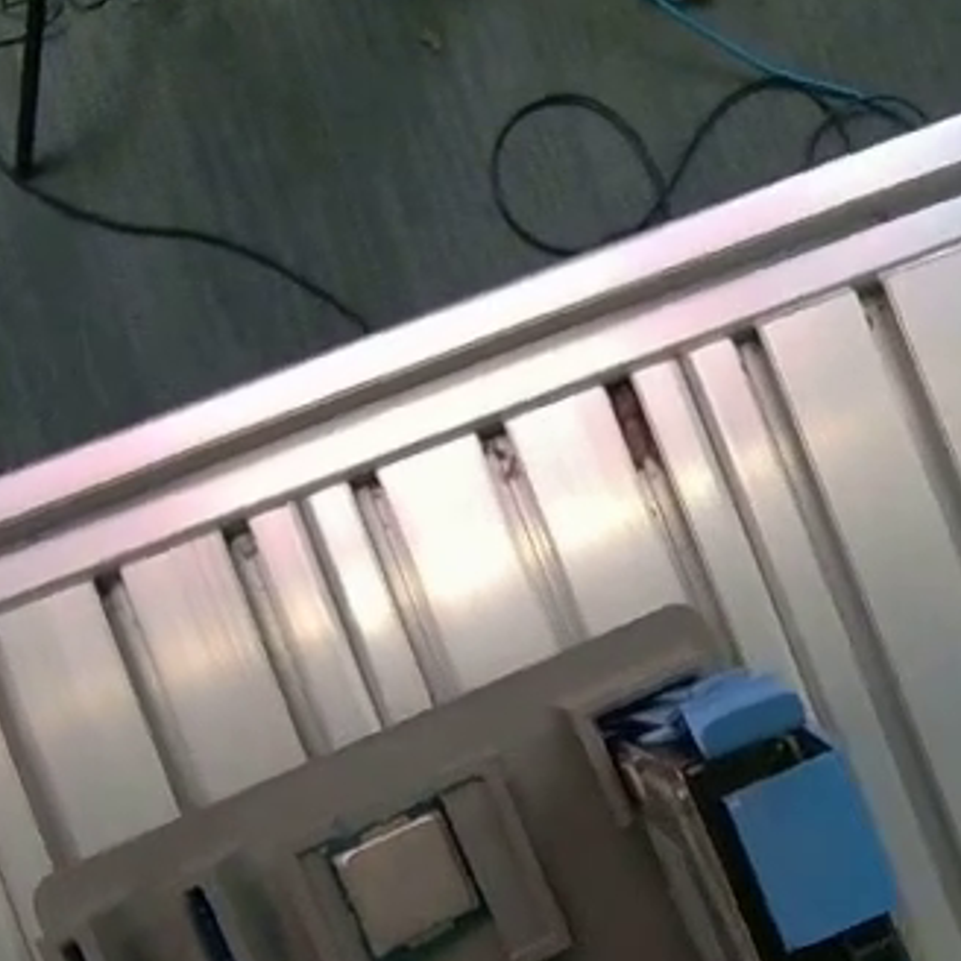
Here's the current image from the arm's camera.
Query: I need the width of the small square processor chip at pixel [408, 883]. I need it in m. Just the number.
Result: 0.032
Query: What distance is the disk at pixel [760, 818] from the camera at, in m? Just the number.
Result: 0.179
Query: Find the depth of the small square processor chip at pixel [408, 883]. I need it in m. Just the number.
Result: 0.319
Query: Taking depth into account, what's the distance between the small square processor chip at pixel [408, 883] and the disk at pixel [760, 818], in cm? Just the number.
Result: 16.1
